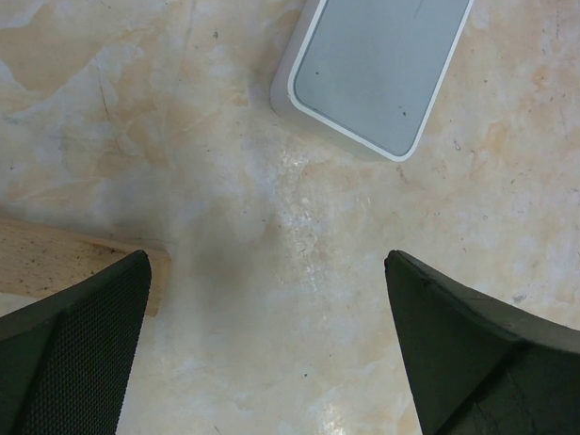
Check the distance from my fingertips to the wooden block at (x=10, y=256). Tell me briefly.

Something like 9.2 cm.

